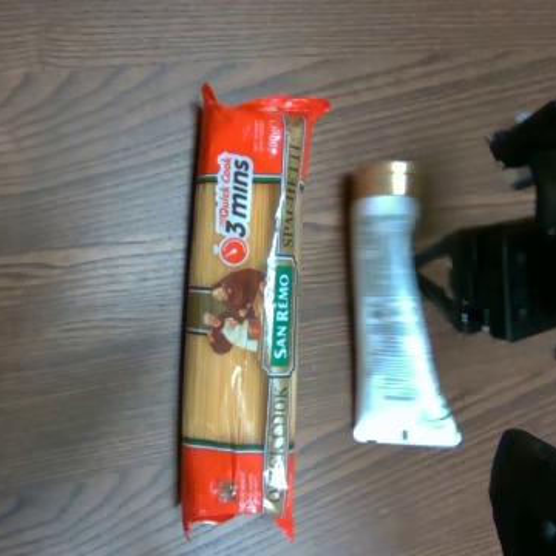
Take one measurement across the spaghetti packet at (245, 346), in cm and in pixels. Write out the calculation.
Actual span ~ 28.4 cm
Edges: (233, 516), (265, 99)
Apparent span = sqrt((265 - 233)**2 + (516 - 99)**2) = 418 px
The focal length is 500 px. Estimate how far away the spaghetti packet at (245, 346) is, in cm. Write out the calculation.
Distance = focal length * actual span / apparent span = 500 * 28.4 / 418 = 34.0 cm
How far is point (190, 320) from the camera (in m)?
0.348
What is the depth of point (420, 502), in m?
0.413
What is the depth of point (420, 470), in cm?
41.2
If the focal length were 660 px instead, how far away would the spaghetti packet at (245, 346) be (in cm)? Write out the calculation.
Distance = focal length * actual span / apparent span = 660 * 28.4 / 418 = 44.8 cm
